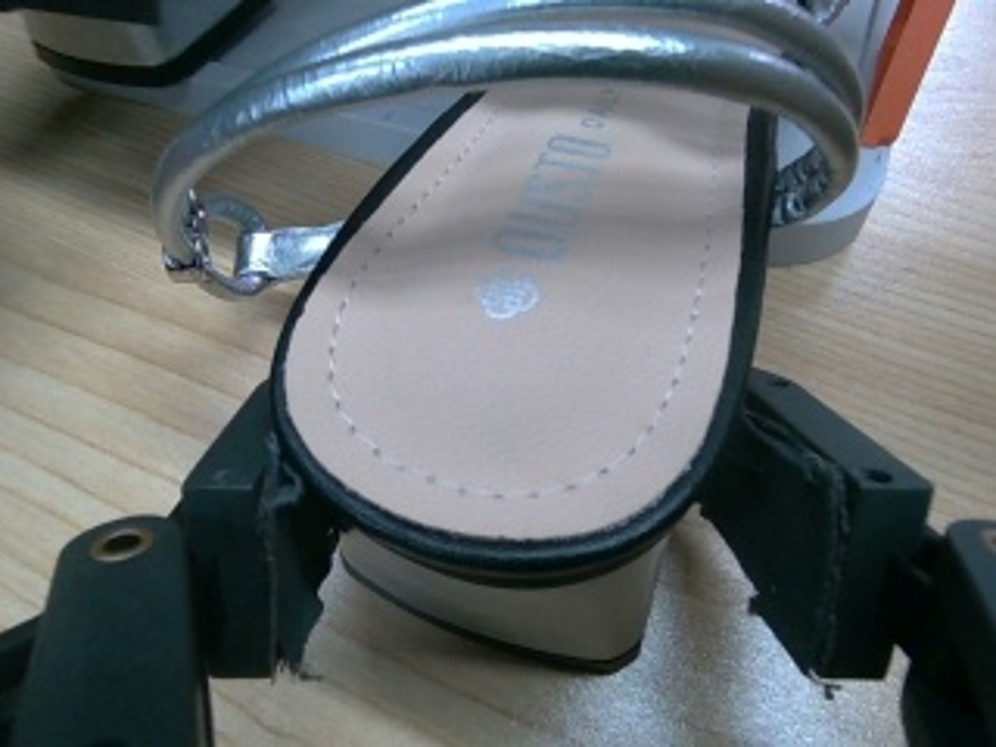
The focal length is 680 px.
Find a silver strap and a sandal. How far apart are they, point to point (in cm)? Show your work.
Silver strap: pixel (490, 45), depth ≈ 6.1 cm
Sandal: pixel (512, 365), depth ≈ 6.9 cm
Difference across the image ≈ 2.9 cm
Depth difference = 6.9 - 6.1 = 0.8 cm
Total distance = √(difference across the image² + depth difference²) = √(2.9² + 0.8²) = 3.0 cm
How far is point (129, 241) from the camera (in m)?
0.162
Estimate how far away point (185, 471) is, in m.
0.127
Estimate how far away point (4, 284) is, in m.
0.157
